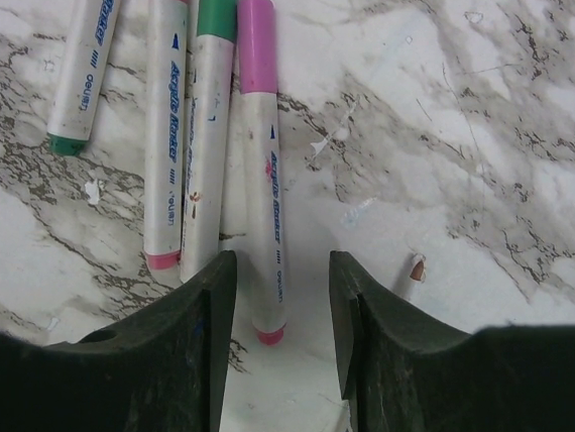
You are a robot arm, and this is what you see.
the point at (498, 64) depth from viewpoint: 13.9 centimeters
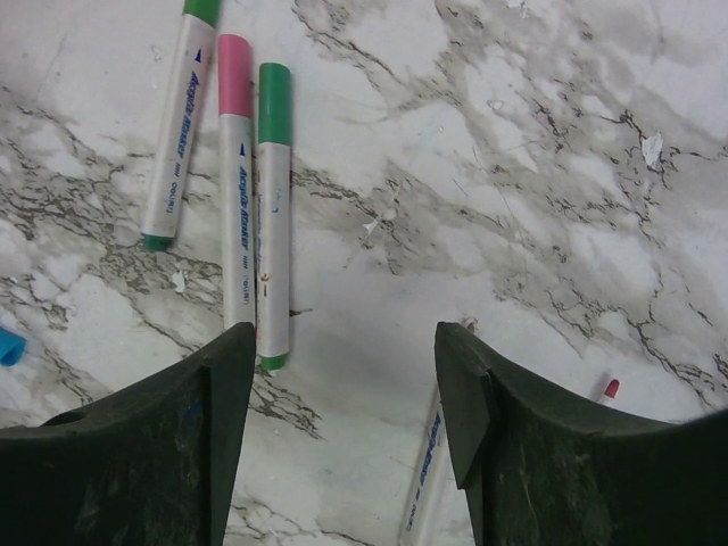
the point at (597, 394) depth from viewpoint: 19.4 centimeters
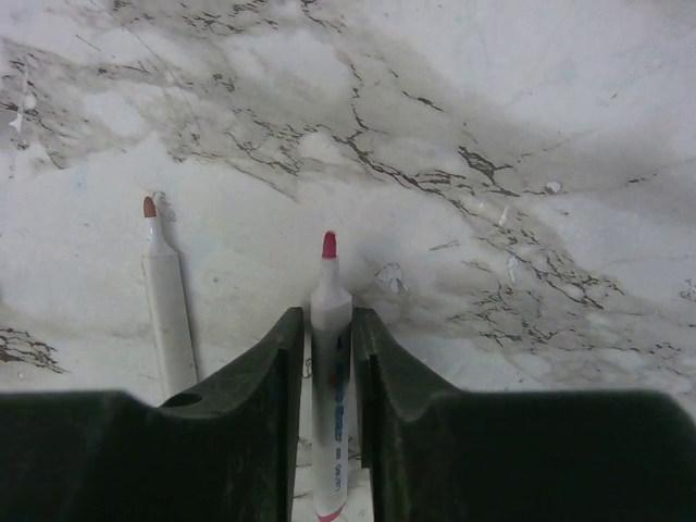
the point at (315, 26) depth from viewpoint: 13.6 centimeters
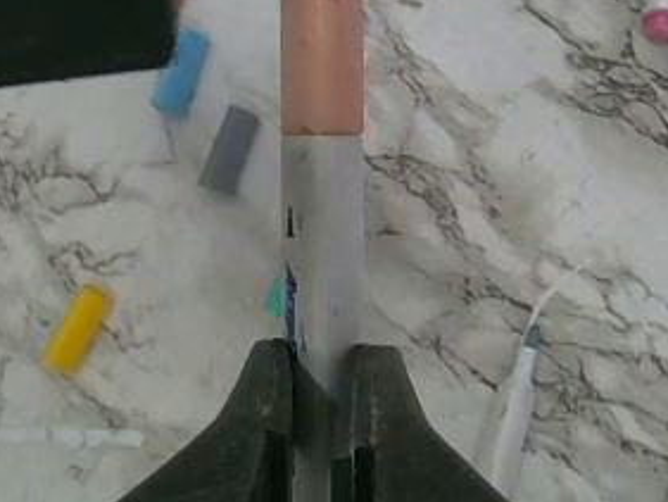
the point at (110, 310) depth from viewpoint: 34.1 centimeters
